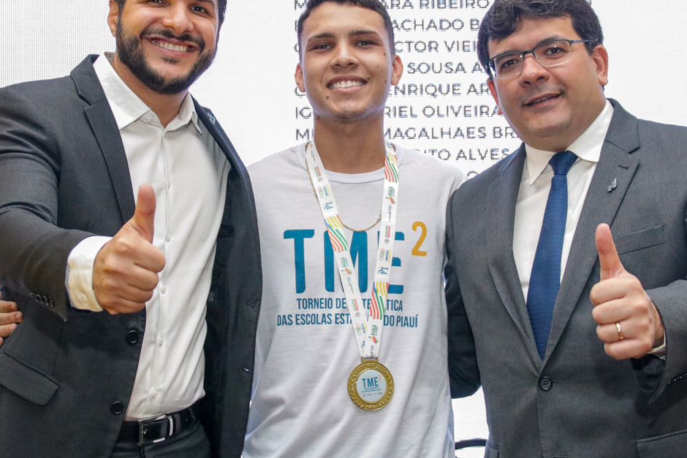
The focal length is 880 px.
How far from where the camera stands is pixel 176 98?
2.12 meters

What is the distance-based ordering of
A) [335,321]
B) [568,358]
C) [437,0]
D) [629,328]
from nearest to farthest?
[629,328] → [568,358] → [335,321] → [437,0]

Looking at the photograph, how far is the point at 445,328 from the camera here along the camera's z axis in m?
2.30

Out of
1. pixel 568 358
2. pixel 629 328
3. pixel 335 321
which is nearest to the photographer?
pixel 629 328

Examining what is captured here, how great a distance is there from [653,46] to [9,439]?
2685 mm

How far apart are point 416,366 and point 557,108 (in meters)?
0.72

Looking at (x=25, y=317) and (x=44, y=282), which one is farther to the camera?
(x=25, y=317)

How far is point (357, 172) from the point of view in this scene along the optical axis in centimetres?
240

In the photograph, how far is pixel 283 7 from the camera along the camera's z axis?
11.2ft

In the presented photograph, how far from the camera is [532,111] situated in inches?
81.7

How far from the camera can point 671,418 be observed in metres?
1.79

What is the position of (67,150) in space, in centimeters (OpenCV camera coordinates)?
(-58, -17, 186)

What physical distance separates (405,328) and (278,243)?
15.6 inches

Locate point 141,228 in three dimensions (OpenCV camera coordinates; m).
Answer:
(-0.34, 0.00, 1.49)

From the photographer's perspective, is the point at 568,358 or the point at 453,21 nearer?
the point at 568,358

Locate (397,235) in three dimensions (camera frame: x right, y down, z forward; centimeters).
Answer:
(14, 2, 230)

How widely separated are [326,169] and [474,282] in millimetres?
600

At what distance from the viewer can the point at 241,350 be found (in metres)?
2.04

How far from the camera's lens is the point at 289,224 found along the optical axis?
2.31 metres

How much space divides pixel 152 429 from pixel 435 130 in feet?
6.12

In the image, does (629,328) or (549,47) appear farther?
(549,47)

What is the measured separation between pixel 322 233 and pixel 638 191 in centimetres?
81

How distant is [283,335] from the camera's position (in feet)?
7.38
